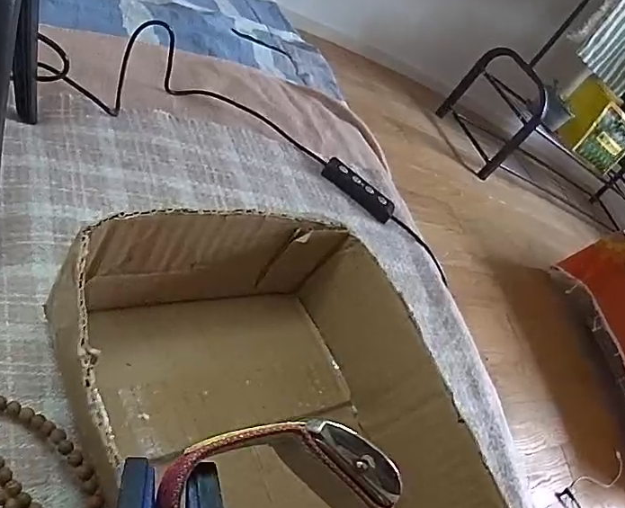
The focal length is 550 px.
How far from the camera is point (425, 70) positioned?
2.07 meters

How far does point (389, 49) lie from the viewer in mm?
1940

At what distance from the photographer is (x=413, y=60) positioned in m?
2.01

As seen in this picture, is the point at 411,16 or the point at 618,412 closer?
the point at 618,412

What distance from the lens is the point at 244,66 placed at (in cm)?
52.8

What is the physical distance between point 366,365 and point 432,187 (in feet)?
4.08

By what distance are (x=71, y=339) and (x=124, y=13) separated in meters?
0.45

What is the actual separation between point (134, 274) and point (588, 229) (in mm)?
2574

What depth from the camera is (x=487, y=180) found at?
1825 millimetres

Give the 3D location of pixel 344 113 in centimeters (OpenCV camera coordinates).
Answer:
(4.0, -15.2, 59.2)

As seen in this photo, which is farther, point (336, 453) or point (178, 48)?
point (178, 48)

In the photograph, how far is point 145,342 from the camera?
10.04 inches

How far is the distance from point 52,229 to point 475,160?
5.875 feet

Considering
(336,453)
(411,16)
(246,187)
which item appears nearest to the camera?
(336,453)

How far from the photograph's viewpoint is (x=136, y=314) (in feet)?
0.86

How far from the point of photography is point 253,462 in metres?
0.25

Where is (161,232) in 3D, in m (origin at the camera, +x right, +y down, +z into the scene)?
(-0.067, -0.010, 0.240)

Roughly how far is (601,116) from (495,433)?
1905 mm

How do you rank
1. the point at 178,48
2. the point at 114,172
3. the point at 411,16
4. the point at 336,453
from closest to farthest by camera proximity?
the point at 336,453
the point at 114,172
the point at 178,48
the point at 411,16

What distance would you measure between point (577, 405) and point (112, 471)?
1389 millimetres

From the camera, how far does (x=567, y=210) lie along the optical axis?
91.66 inches

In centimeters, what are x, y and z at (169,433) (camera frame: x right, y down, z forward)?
(-6.2, 8.0, 23.1)

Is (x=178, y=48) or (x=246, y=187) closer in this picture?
(x=246, y=187)
